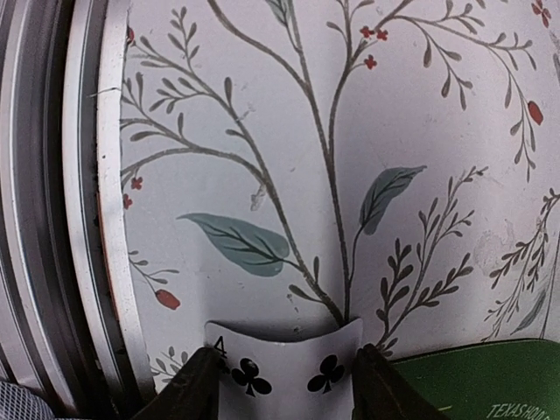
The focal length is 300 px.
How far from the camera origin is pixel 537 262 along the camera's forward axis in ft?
0.317

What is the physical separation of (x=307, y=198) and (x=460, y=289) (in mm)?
69

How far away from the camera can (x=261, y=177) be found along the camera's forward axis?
0.278ft

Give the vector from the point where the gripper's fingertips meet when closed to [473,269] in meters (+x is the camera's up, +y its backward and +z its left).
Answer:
(0.030, -0.001, -0.070)

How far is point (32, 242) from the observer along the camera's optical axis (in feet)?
0.279

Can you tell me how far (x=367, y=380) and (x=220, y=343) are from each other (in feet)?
0.159

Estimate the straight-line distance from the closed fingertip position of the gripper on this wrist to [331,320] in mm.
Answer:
21

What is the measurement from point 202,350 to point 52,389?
0.304 feet

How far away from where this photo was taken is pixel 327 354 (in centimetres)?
8.3

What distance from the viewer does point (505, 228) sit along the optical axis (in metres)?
0.093

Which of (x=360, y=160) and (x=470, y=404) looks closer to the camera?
(x=360, y=160)

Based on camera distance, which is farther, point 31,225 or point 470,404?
point 470,404

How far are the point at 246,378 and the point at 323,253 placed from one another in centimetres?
4.8

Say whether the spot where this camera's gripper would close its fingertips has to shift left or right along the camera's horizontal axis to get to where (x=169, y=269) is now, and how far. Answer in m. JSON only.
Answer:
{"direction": "left", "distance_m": 0.036}

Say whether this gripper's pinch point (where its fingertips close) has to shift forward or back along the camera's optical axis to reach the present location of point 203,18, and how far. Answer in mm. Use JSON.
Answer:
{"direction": "back", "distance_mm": 18}

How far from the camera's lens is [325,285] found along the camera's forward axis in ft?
0.299

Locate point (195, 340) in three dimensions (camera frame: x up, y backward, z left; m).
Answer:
(-0.045, -0.092, 0.029)

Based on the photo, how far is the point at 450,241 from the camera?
0.092m

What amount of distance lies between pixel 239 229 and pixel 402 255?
0.053 meters

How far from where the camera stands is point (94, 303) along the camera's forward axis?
10.0cm

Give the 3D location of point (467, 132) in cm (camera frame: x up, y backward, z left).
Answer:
(2.6, -8.6, -6.3)

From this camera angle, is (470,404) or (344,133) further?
(470,404)

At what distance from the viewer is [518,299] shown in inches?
3.89

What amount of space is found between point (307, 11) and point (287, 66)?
20mm

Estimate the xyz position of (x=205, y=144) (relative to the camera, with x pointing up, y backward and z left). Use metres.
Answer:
(0.018, -0.082, 0.022)
